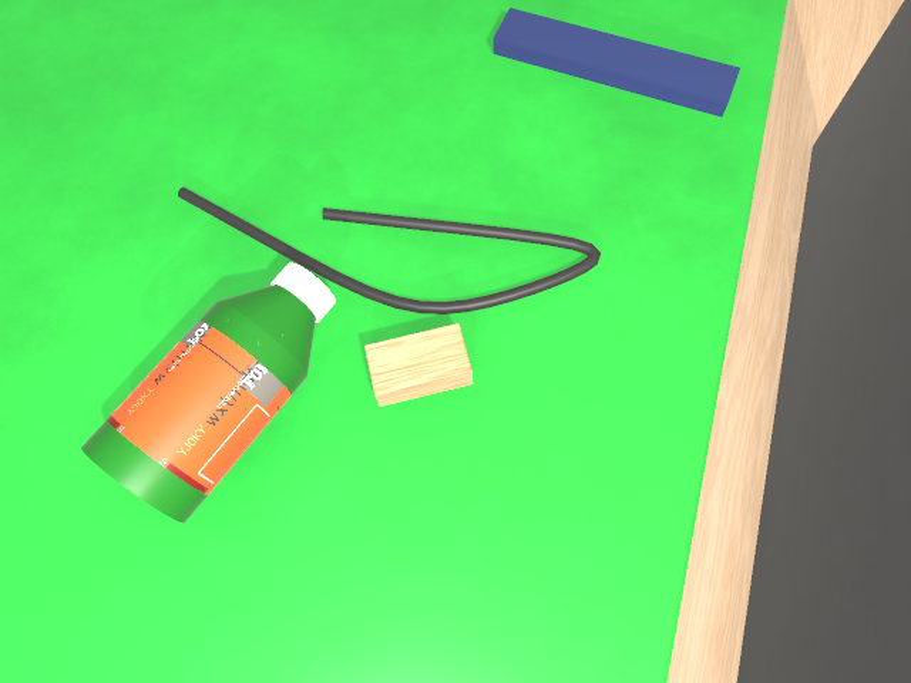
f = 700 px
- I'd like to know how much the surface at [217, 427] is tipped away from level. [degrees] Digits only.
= 51
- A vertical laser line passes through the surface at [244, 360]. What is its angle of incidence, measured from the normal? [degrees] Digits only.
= 29
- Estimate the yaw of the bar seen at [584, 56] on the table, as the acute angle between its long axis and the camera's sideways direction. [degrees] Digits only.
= 23
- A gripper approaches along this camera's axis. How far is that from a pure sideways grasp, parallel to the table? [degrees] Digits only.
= 66
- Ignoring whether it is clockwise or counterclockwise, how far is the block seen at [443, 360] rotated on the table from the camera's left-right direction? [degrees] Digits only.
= 14
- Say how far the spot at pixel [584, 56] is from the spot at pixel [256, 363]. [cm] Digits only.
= 27.0
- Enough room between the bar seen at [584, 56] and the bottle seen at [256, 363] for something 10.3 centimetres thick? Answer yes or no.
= Yes.
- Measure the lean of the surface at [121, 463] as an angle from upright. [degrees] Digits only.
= 82
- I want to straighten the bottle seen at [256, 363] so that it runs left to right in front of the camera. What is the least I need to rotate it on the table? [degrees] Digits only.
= 55
